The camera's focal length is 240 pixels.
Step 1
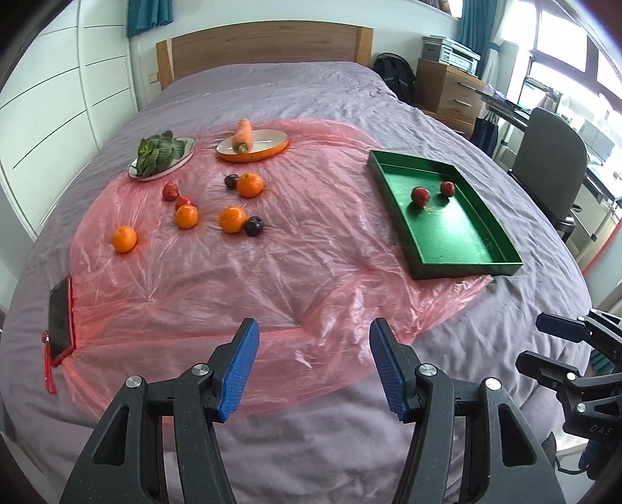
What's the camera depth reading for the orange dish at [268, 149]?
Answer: 45.7 cm
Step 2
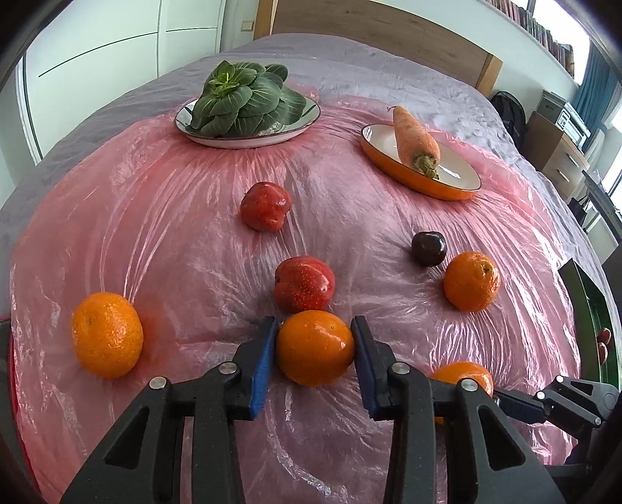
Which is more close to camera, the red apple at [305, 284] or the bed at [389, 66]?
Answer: the red apple
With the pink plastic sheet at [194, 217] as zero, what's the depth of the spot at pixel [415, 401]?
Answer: -8.6 cm
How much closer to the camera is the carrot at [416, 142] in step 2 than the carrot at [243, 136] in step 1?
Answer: 23.7 cm
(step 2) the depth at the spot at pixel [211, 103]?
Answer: 18.8 cm
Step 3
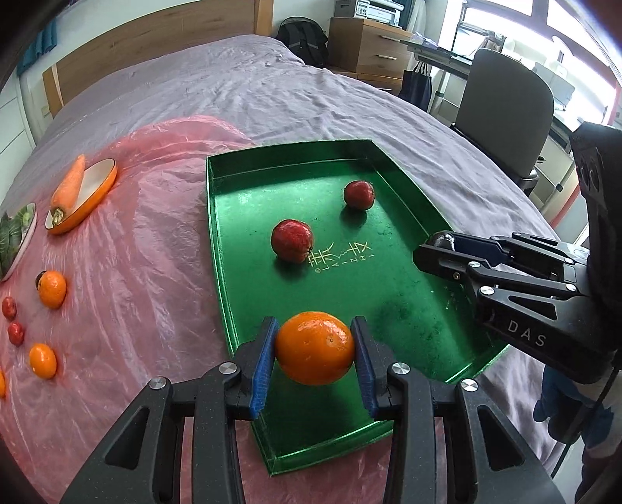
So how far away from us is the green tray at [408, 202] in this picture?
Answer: 25.9 cm
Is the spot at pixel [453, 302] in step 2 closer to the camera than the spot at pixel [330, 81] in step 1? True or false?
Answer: true
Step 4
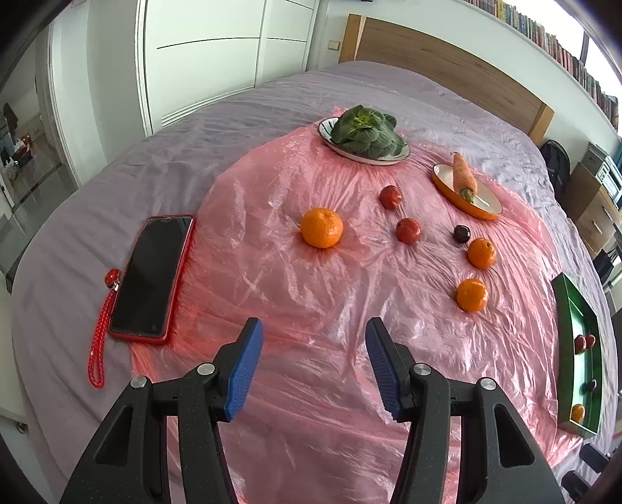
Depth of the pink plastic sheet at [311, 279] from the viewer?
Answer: 22.5 cm
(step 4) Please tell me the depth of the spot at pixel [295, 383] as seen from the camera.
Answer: 16.8 cm
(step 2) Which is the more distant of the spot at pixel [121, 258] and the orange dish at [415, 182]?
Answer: the orange dish at [415, 182]
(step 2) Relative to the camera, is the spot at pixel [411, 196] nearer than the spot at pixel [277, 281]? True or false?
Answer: false
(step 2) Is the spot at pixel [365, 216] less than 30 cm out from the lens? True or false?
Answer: true
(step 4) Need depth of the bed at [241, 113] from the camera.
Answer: 44.7 cm
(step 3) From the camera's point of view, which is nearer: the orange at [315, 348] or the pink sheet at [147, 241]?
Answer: the orange
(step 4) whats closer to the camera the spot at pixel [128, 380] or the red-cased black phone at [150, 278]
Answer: the spot at pixel [128, 380]
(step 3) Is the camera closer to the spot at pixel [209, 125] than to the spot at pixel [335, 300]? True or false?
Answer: false
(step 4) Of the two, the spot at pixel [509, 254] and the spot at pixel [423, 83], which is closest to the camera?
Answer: the spot at pixel [509, 254]
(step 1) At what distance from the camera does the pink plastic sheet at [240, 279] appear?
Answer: 27.6 cm
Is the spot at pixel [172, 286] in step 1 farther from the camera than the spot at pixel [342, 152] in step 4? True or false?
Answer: false
